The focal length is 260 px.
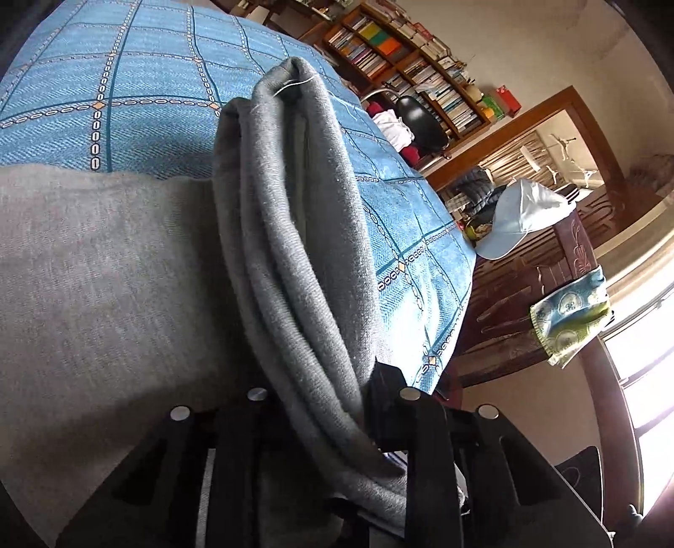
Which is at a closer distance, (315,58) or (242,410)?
(242,410)

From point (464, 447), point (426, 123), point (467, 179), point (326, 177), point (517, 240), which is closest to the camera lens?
point (464, 447)

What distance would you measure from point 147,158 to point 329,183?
5.63 inches

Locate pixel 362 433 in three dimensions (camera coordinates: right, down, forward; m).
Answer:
(0.010, 0.052, 0.075)

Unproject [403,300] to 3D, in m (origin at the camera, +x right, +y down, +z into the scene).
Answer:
(0.072, 0.023, 0.261)

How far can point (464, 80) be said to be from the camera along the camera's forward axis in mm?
1359

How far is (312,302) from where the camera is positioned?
0.282 feet

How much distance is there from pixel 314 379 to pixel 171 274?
7.6 cm

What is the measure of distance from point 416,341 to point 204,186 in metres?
0.250

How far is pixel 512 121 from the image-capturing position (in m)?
1.385

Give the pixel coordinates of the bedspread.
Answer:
(126, 84)

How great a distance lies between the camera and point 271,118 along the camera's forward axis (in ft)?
0.313

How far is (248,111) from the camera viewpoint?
9.3 cm

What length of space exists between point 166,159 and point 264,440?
0.187 m

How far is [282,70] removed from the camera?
0.097 metres

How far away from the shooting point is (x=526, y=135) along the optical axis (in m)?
1.443

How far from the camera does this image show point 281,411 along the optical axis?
3.13 inches

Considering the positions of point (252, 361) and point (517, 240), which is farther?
point (517, 240)
